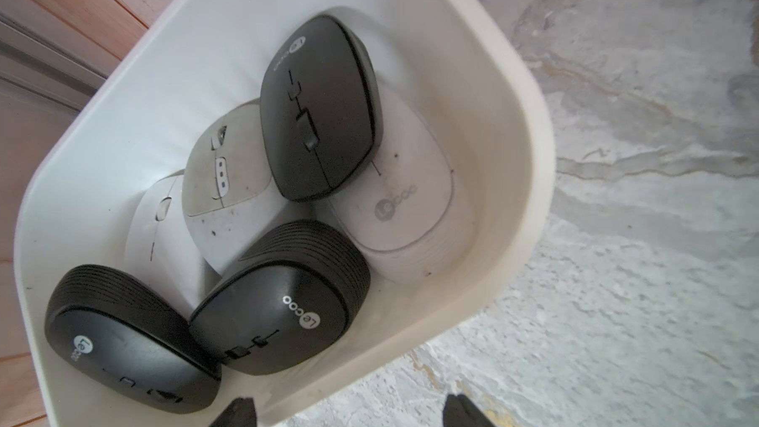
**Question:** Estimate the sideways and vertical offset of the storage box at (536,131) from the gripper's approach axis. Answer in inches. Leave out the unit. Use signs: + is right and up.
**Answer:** 2.0, 3.1

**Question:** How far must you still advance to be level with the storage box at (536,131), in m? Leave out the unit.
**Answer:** 0.020

